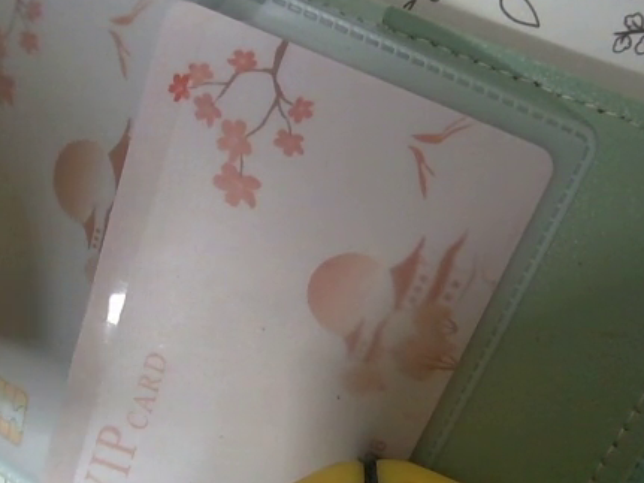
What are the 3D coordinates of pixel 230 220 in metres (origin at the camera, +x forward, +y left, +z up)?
(0.089, 0.013, 0.003)

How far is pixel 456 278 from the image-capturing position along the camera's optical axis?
8.1cm

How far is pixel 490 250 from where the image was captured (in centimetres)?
8.0

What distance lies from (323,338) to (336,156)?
27 millimetres

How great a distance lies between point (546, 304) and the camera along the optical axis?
79 mm

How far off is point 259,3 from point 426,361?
0.187 ft

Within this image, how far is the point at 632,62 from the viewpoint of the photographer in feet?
0.25

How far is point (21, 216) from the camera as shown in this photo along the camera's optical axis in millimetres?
105

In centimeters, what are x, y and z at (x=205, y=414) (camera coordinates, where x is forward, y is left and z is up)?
(9.6, 1.9, -2.8)

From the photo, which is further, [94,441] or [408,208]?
[94,441]

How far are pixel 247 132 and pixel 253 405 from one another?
1.68 inches

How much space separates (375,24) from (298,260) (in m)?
0.04

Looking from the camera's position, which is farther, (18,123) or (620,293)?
(18,123)

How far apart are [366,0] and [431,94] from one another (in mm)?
19

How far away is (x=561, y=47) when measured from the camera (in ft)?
0.26

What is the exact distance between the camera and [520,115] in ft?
0.25

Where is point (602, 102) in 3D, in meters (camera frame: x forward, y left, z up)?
(0.076, -0.037, 0.019)

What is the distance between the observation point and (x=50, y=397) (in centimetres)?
10.9

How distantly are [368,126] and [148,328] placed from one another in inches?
1.89

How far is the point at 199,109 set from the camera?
87 millimetres

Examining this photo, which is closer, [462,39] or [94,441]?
[462,39]
